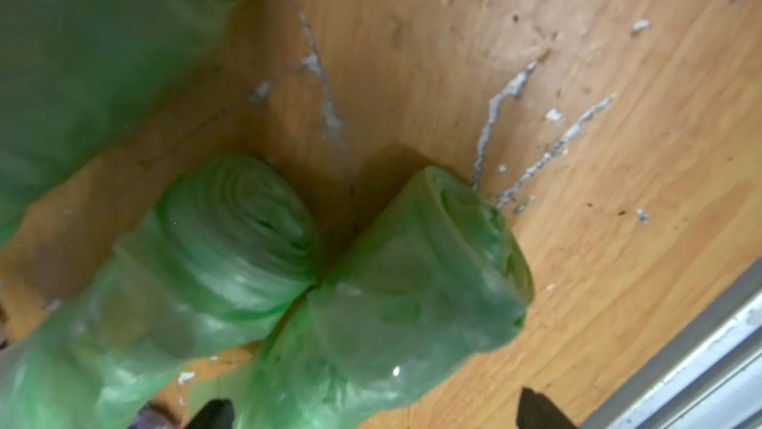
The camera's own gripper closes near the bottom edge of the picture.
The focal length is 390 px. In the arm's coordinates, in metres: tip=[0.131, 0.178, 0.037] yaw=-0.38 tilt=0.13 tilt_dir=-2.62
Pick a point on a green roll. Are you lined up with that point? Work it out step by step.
Green roll: pixel (423, 299)
Going straight down, the gripper lands at: (369, 418)
Error right in the image ~ 0.010 m
Error up in the image ~ 0.039 m
Image right, in the arm's axes = (cos(yaw), sin(yaw)) = (cos(-0.38), sin(-0.38)) = (0.929, -0.371)
Image up, in the arm's axes = (-sin(yaw), cos(yaw)) = (0.371, 0.929)
Move = error right * image right + error up * image up = 0.010 * (0.929, -0.371) + 0.039 * (0.371, 0.929) = (0.024, 0.033) m
Target = tip + move = (0.131, 0.178) + (0.024, 0.033) = (0.155, 0.211) m
Distance to move = sqrt(0.024**2 + 0.033**2) = 0.041 m
Lined up (within 0.02 m)? 0.041 >= 0.02, so no
